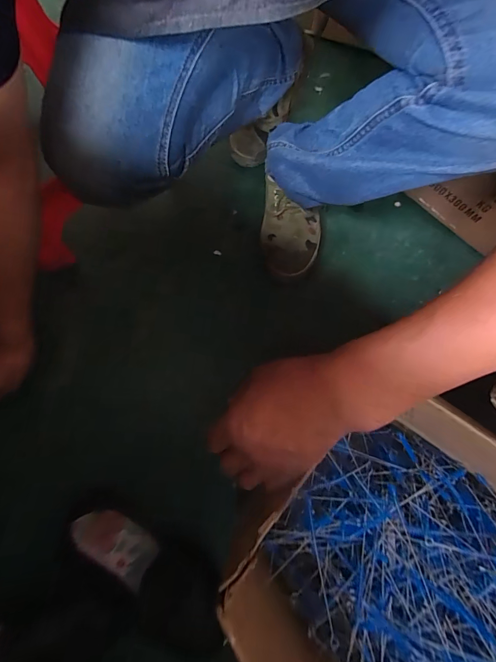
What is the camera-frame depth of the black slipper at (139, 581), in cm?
43.3
